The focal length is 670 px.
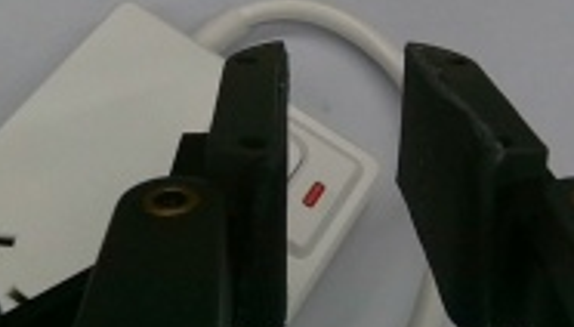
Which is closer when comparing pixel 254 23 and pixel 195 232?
pixel 195 232

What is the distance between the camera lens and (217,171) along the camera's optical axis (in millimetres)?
85

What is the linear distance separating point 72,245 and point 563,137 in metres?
0.145

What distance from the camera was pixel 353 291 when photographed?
0.606ft

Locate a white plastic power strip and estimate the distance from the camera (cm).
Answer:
[112,174], 16.5 cm

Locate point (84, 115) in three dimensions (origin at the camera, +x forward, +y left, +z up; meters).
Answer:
(0.170, 0.051, 0.012)

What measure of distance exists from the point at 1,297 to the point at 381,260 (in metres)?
0.096

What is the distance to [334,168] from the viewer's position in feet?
0.551

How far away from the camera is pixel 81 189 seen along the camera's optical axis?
0.537 ft

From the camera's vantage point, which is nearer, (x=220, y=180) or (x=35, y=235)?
(x=220, y=180)

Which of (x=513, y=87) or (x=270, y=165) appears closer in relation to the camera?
(x=270, y=165)

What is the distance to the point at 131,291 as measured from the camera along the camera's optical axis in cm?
6.5

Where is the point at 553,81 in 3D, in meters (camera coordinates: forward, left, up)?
(0.212, -0.086, 0.026)

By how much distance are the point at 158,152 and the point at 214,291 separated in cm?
10.7

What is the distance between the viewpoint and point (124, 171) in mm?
166

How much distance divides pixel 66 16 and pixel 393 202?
4.51 inches

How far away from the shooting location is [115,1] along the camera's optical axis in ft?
0.686

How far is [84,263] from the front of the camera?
15.8 cm

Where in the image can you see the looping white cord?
[294, 10]

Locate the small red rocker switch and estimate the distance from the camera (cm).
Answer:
[316, 189], 16.5 cm
